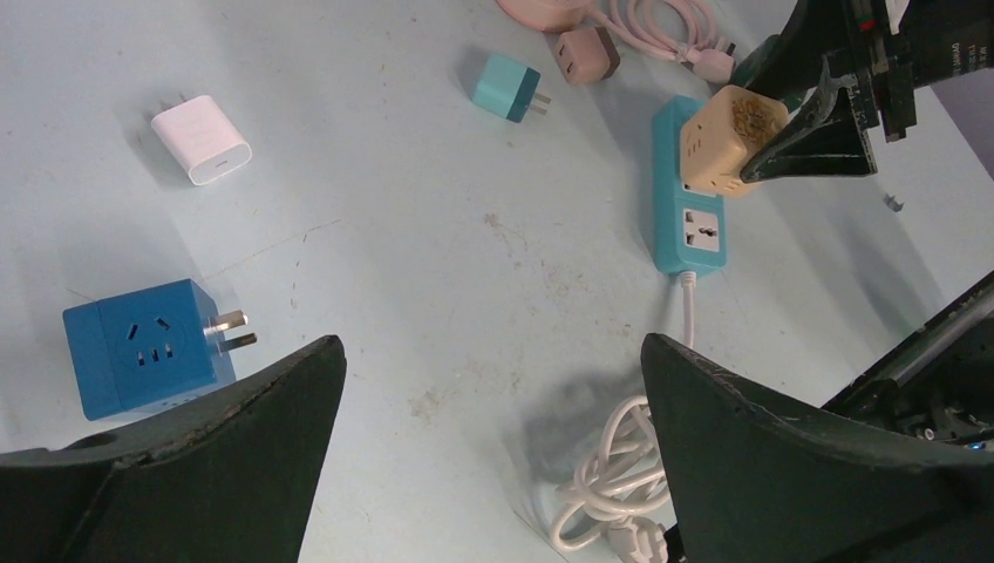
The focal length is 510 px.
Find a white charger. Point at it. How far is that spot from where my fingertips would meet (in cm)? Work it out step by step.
Where the fingertips would meet: at (492, 342), depth ≈ 14.9 cm
White charger: at (201, 140), depth ≈ 32.2 cm
Forward = object depth - fingertip depth = 32.2 - 14.9 = 17.3 cm
Right of the fingertips ≈ -19.1 cm
Down from the fingertips ≈ -10.9 cm
Distance = √(forward² + right² + down²) = √(17.3² + (-19.1)² + (-10.9)²) = 28.0 cm
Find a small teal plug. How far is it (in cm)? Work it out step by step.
Position in the image: (506, 88)
Edges: (501, 116), (527, 66)
Size in the image = √((527 - 501)² + (116 - 66)²) = 56 px
Physical size ≈ 4.5 cm
Depth = focal length × physical size / size in the image = 510 × 4.5 / 56 = 41.0 cm
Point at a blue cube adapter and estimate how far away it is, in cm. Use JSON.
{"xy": [147, 347], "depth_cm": 25.5}
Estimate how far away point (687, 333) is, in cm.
41.1
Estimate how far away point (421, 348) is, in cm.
35.4
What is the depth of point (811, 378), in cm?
44.4
